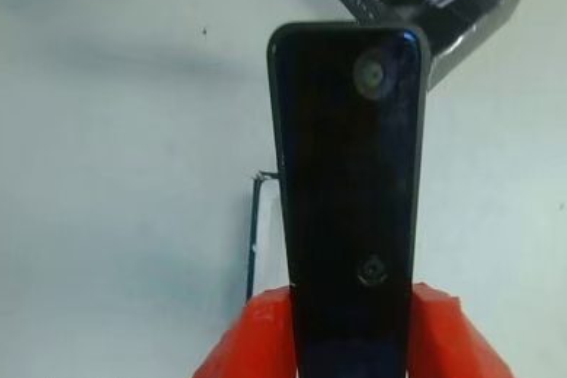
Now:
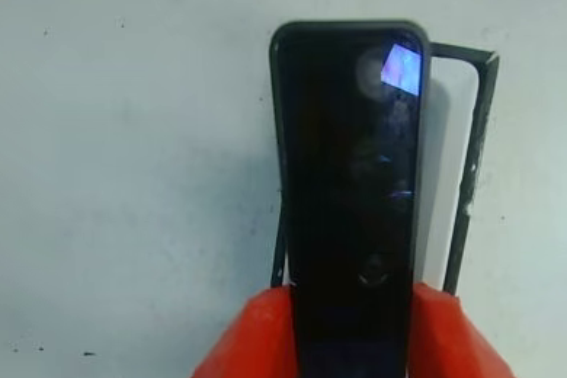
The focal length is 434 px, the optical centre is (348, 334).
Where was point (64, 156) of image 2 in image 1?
[103, 256]
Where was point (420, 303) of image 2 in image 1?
on the gripper
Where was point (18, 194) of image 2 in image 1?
[72, 283]
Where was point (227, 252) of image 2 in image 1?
[214, 310]
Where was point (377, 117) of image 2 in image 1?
moved
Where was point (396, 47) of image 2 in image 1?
moved
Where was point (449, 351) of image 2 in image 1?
on the gripper
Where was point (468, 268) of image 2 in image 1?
hidden
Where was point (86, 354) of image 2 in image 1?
out of view
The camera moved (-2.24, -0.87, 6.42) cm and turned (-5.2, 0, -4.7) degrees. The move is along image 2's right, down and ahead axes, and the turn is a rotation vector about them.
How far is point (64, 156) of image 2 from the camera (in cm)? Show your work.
Same point in image 1: (103, 256)
Lens distortion: small
Without the rotation = (103, 256) rotated by (5.2, 0, 4.7) degrees = (106, 194)
Disparity in x = 106 - 64 = 42 px
Pixels from centre = 106 - 348 = -242 px
Depth = (focal length · move right - pixels from centre · move ahead) / disparity = (434 · (-2.24) - (-242) · 6.42) / 42 = (-972.16 - (-1553.64)) / 42 = 581.48 / 42 = 13.8 cm
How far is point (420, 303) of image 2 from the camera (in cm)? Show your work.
Same point in image 1: it moves with the camera, so can't triangulate
Estimated depth ≈ 10.8 cm
